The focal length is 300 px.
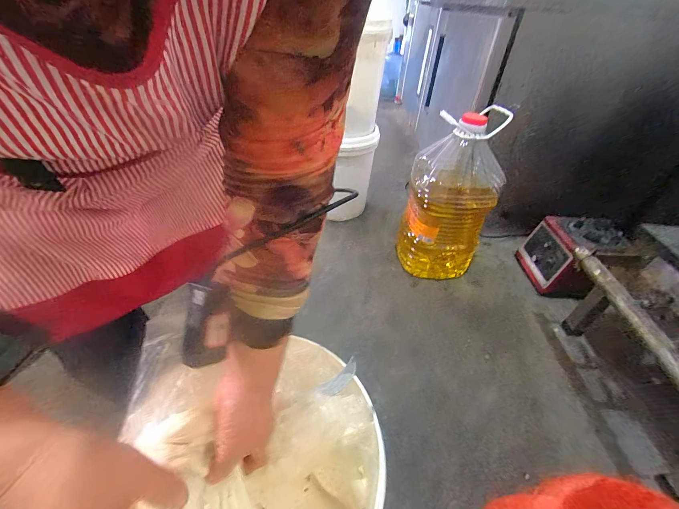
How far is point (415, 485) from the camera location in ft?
2.040

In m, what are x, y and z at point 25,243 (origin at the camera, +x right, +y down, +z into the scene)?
(-0.399, -0.013, 0.382)

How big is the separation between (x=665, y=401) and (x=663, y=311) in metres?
0.196

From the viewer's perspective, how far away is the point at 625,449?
0.710 meters

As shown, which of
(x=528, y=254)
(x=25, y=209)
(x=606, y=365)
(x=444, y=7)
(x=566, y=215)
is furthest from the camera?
(x=444, y=7)

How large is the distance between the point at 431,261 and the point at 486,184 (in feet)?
1.005

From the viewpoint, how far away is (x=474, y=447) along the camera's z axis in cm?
69.0

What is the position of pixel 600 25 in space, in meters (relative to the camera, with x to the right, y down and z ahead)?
(0.764, -0.673, 0.883)

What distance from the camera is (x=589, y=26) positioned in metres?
0.908

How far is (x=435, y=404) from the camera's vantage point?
763 mm

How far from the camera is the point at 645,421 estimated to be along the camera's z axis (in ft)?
2.262

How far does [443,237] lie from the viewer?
3.563 feet

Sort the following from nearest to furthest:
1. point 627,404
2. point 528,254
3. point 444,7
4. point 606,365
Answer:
1. point 627,404
2. point 606,365
3. point 528,254
4. point 444,7

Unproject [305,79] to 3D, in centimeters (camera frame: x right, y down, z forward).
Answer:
(-2.2, -11.5, 19.7)

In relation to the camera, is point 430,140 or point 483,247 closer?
point 483,247

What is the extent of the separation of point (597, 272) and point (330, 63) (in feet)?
2.534

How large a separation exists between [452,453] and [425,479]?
0.306ft

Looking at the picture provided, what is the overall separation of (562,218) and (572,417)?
0.617 m

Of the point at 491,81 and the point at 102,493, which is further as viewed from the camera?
the point at 491,81

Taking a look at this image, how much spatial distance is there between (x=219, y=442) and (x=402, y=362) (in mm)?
633

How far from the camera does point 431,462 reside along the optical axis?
26.06 inches

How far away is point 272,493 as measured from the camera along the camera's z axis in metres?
0.353

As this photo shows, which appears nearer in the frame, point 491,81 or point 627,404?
point 627,404
